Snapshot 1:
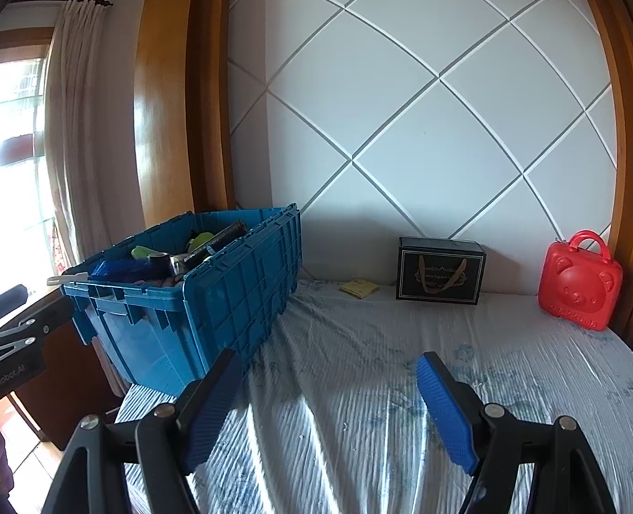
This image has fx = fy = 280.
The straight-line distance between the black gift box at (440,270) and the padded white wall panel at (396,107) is 539 mm.
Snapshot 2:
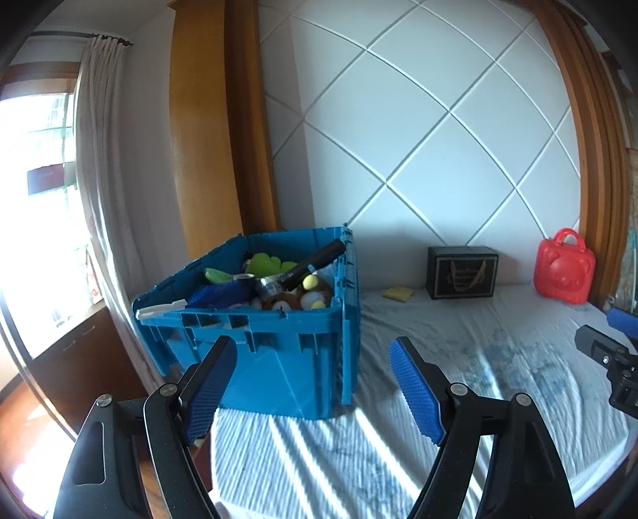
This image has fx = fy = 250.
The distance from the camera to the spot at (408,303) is 875 mm.
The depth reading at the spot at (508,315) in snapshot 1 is 722 mm.
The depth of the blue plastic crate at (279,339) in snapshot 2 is 354 mm.
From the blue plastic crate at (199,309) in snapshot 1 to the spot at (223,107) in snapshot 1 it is 799 mm.
